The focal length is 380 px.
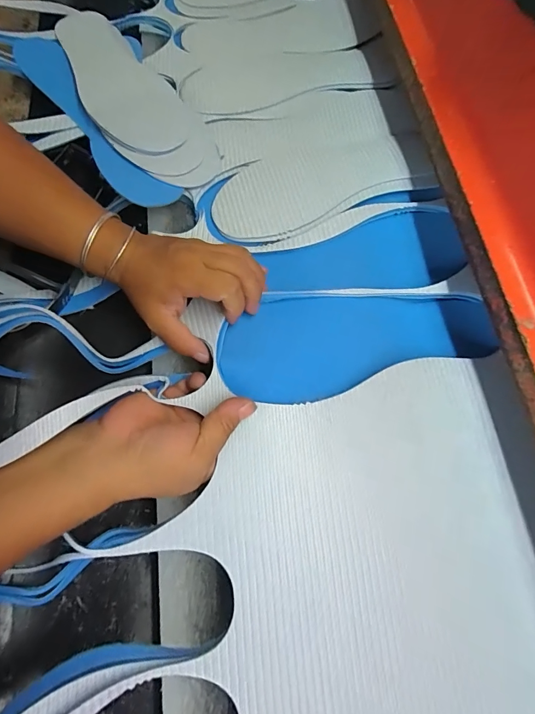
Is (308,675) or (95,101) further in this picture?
(95,101)

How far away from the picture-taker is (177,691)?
29.8 cm

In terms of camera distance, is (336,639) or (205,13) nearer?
(336,639)

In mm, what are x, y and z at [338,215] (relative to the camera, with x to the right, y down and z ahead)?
(71, -150, 390)

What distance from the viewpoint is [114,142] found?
0.365 metres

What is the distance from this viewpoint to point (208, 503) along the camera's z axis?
11.65 inches

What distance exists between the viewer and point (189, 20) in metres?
0.443

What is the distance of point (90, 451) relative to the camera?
10.12 inches

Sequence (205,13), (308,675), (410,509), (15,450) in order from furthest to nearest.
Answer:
(205,13) → (410,509) → (308,675) → (15,450)

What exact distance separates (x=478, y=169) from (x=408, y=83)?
13.1cm

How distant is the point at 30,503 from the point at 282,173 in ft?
1.231

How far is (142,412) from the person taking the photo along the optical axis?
28.5 cm

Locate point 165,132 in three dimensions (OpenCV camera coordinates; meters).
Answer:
(-0.111, -0.242, 0.372)

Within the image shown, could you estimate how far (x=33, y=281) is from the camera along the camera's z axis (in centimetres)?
34.7

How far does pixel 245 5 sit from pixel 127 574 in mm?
679

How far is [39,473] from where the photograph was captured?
246 millimetres

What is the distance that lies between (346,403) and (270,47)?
0.468 m

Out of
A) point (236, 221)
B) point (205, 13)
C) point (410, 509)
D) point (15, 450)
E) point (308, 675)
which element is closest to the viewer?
point (15, 450)

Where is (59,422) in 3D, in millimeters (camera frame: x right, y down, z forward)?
(-140, 42, 249)

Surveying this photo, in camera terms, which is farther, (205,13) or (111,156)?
(205,13)

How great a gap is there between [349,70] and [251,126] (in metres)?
0.154

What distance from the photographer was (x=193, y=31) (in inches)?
17.45

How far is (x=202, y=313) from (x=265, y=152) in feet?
0.689
